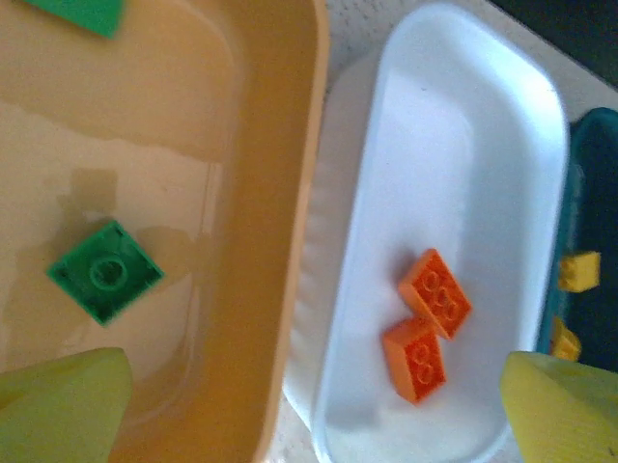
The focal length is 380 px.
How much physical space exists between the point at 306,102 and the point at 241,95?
57 millimetres

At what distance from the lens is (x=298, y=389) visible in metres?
0.180

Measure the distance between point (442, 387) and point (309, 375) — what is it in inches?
5.92

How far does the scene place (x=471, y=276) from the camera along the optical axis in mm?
278

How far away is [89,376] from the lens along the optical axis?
0.256 ft

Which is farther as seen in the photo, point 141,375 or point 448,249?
point 448,249

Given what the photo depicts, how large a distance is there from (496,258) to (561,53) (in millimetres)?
223

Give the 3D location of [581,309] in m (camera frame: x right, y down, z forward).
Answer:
(0.269, 0.077, 0.366)

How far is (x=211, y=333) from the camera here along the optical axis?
0.639 ft

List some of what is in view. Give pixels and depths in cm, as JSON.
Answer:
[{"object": "green brick", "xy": [104, 272], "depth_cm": 15.4}]

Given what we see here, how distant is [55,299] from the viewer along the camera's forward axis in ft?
0.532

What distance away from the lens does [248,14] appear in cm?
17.0

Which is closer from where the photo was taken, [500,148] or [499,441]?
[499,441]

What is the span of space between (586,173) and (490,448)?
27.8cm

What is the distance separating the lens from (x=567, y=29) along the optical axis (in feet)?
1.034

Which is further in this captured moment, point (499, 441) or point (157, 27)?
point (499, 441)

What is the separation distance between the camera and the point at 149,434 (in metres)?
0.180

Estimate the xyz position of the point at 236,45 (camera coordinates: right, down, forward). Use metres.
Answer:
(-0.036, -0.091, 0.184)
